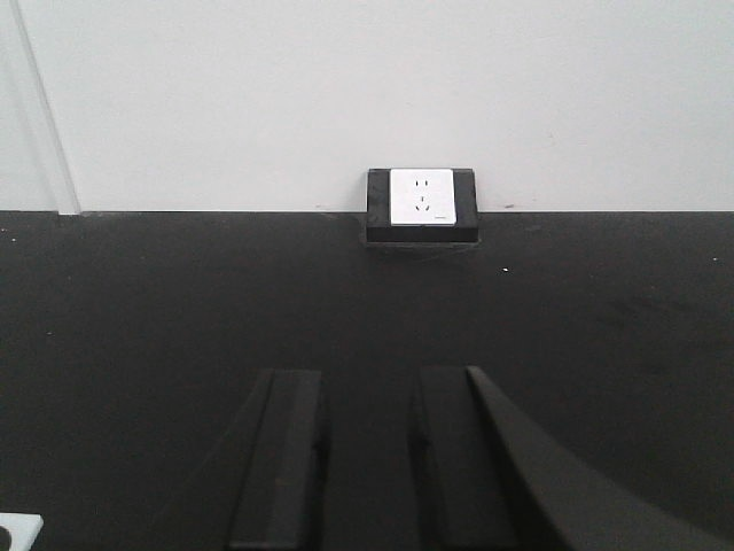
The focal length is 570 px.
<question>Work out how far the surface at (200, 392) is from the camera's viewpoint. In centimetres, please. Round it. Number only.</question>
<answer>53</answer>
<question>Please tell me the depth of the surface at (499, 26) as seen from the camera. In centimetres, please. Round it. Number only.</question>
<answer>69</answer>
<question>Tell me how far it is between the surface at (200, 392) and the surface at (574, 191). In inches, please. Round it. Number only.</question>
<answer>22</answer>
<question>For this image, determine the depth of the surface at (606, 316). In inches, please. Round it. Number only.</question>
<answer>24</answer>
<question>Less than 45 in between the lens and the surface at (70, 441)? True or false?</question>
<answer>true</answer>
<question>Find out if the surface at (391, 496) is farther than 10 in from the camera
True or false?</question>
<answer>true</answer>
